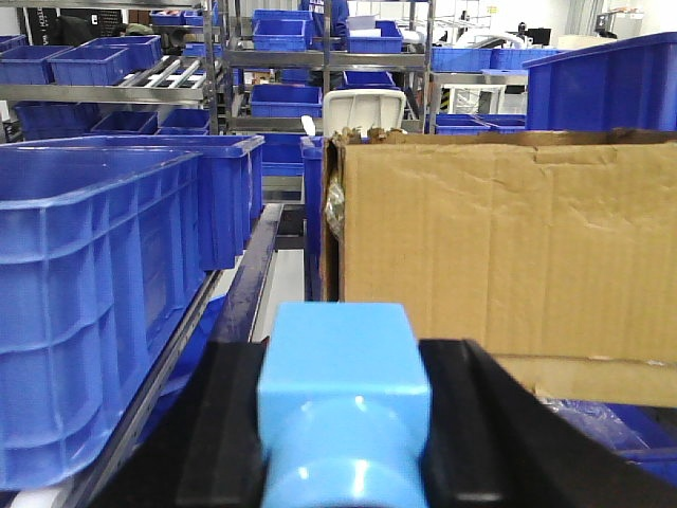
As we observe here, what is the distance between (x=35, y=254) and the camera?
0.273m

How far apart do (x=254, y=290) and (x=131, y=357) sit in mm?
197

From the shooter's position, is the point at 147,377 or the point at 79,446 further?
the point at 147,377

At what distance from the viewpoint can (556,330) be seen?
1.294 ft

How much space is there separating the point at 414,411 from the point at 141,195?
0.374 m

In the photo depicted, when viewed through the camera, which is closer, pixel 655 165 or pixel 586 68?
pixel 655 165

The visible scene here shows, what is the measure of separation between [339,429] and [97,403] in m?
0.303

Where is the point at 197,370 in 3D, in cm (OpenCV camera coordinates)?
(-2.7, 2.5, 9.9)

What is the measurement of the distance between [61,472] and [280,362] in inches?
10.99

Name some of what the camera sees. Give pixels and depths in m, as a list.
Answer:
- tall bin (96,307): 0.325 m
- light blue block (344,397): 0.087 m
- cardboard box (508,243): 0.385 m

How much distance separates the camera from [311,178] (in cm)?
73.7

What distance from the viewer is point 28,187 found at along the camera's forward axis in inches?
25.63

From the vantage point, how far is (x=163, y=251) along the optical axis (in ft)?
1.663

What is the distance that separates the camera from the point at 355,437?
8.0 centimetres

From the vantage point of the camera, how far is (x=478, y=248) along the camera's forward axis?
15.24 inches

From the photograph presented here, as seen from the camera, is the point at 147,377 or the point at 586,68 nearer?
the point at 147,377

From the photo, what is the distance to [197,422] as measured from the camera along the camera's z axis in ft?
0.274

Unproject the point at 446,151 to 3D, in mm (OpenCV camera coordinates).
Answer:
(78, -62, 376)
